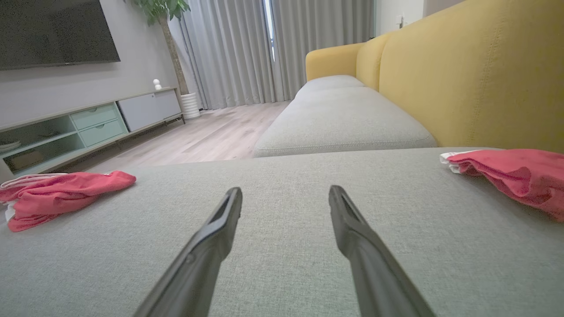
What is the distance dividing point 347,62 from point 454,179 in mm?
2594

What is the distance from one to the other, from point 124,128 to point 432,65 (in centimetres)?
253.9

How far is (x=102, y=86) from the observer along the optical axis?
2.285 meters

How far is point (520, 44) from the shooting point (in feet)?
1.336

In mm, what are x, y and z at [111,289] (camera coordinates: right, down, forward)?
(-181, 121, 223)

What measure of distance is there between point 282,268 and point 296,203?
0.343 feet

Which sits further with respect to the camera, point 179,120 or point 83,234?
point 179,120

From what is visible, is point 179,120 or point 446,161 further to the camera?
point 179,120

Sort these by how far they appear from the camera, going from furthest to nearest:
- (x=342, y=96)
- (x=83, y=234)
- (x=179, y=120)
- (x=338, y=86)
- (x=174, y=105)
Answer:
(x=179, y=120), (x=174, y=105), (x=338, y=86), (x=342, y=96), (x=83, y=234)

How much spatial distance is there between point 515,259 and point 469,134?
455 millimetres

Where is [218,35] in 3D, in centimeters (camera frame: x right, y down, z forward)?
(-101.4, -224.7, 342.6)

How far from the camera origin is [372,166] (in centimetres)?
37.8

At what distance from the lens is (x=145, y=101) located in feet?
7.824

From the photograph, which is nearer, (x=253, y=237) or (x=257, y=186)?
(x=253, y=237)

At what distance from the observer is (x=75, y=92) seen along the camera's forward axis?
6.667 feet

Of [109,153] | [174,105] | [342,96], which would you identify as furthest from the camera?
[174,105]

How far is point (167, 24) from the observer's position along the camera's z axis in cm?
286.1

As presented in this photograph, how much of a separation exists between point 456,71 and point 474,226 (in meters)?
0.504

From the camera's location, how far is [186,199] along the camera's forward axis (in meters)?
0.355

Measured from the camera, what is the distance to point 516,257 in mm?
191

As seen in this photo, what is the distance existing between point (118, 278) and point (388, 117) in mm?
787

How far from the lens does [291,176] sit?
37.6cm

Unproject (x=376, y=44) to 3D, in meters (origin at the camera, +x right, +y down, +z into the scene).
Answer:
(0.671, -0.936, 1.524)
